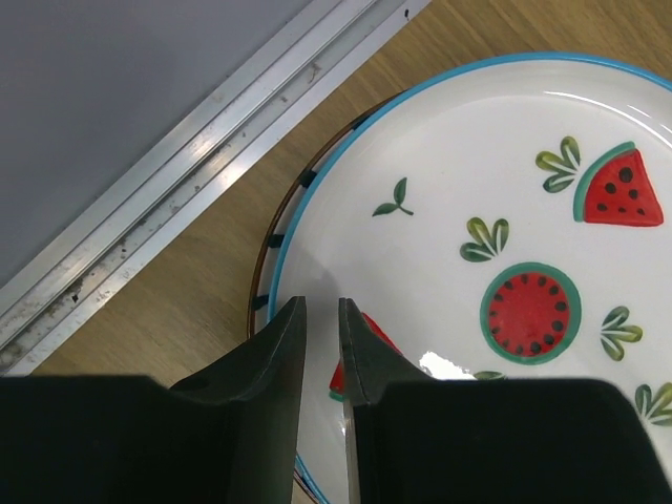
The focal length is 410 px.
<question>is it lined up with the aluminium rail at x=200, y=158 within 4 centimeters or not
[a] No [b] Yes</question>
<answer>a</answer>
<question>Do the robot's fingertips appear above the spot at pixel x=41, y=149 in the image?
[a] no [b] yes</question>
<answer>a</answer>
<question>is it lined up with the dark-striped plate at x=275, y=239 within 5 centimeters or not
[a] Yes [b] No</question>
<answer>a</answer>
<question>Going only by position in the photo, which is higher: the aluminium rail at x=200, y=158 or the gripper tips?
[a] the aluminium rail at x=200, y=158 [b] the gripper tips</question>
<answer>a</answer>
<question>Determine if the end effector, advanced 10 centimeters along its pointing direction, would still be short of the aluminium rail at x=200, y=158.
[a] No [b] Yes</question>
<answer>a</answer>
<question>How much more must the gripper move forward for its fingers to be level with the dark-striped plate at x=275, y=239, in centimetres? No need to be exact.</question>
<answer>2 centimeters.</answer>
